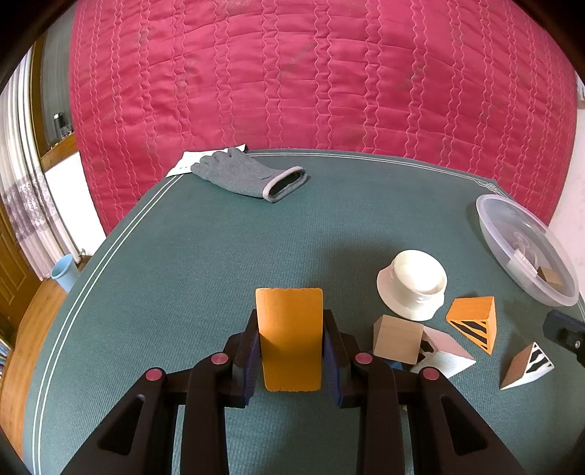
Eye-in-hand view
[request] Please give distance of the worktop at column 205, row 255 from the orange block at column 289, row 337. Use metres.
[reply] 0.143 m
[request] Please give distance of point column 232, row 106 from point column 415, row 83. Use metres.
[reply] 0.380 m
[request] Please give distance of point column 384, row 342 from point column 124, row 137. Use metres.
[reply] 0.654 m
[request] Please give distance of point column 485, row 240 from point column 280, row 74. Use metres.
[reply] 0.445 m
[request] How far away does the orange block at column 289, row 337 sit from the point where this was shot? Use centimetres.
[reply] 9.6 cm
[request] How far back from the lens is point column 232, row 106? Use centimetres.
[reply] 36.9 cm
